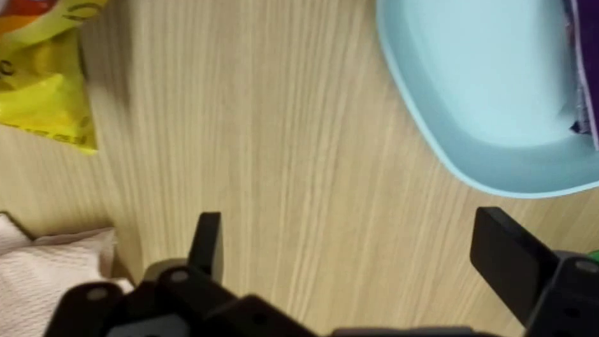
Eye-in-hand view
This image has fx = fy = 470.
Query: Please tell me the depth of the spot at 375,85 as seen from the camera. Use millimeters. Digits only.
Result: 271
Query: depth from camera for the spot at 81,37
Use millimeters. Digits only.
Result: 257
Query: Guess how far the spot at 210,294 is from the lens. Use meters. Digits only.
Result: 0.106
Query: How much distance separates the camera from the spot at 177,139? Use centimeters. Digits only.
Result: 29.7
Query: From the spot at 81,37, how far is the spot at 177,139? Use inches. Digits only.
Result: 3.2
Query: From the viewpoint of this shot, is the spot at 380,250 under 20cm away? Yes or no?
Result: No.
